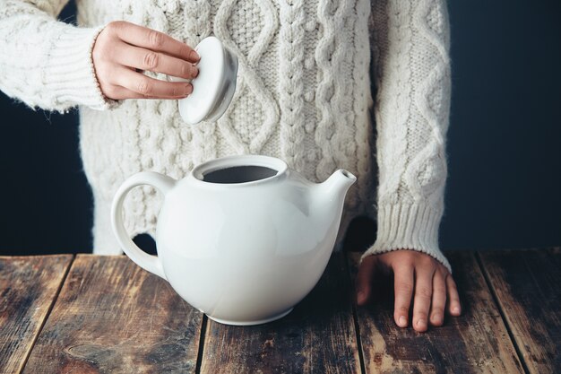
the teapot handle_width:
0.066 meters
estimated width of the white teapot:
0.237 meters
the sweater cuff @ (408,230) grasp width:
0.079 meters
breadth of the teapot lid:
0.089 meters
